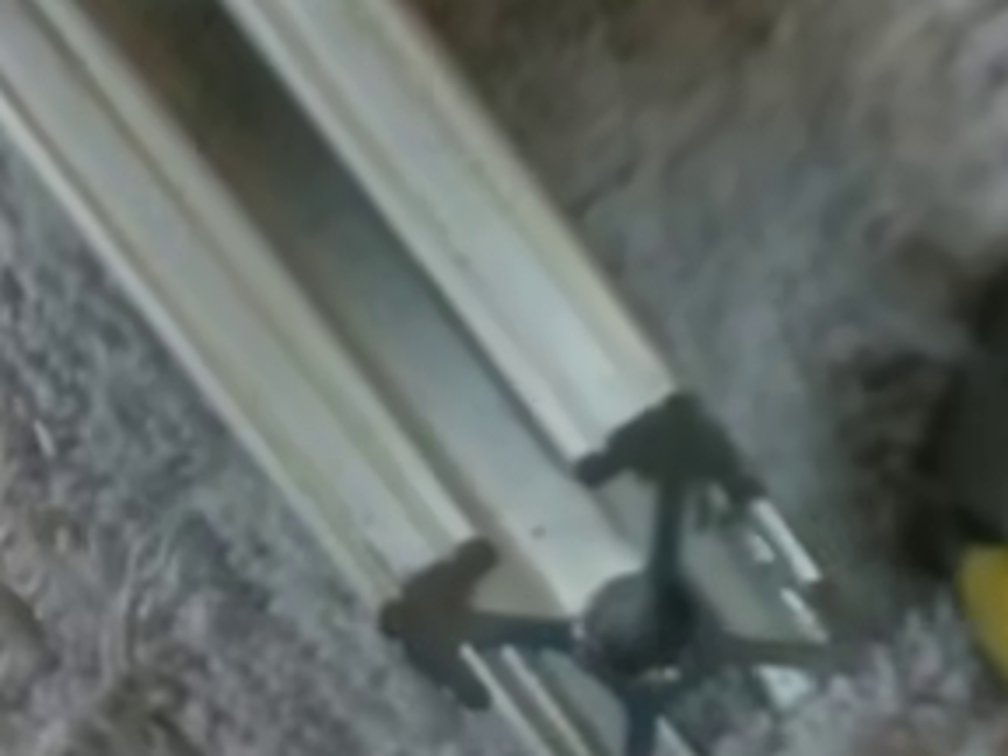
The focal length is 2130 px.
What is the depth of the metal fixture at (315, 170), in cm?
12.5
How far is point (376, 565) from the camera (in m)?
0.127
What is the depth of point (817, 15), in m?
0.143
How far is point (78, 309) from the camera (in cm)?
14.5
